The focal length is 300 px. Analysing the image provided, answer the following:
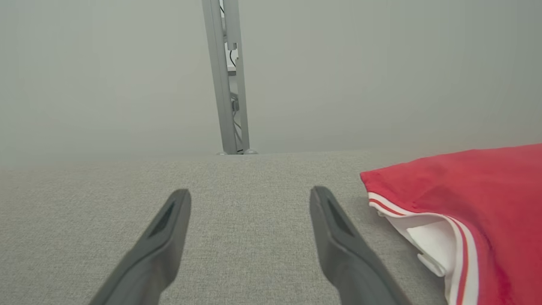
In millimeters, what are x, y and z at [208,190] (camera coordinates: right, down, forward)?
(-76, 45, 348)

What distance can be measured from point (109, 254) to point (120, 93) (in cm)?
53.8

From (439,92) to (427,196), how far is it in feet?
1.631

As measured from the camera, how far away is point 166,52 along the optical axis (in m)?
0.658

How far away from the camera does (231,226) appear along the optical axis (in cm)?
28.5

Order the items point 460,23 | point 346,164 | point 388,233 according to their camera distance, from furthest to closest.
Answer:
point 460,23
point 346,164
point 388,233

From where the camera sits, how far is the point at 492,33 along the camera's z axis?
62.8 centimetres

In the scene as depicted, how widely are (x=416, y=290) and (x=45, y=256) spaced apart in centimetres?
33.0

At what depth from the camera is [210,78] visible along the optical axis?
680mm

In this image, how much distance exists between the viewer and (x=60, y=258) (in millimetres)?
258

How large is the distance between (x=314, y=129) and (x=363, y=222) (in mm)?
454

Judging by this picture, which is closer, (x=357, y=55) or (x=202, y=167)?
(x=202, y=167)

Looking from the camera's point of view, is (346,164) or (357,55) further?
(357,55)

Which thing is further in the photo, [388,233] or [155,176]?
[155,176]

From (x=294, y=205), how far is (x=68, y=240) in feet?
0.782

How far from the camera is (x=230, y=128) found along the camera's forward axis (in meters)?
0.729

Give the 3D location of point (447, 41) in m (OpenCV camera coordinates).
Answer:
(0.355, -0.225, 0.637)

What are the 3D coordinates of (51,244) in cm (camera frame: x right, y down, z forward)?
(-22.6, 9.4, 27.8)

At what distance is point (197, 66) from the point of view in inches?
26.34

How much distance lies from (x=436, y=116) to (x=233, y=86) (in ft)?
1.520

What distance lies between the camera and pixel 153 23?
2.083 feet

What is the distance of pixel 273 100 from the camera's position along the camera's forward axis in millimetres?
702

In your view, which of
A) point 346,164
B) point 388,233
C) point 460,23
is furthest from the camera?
point 460,23
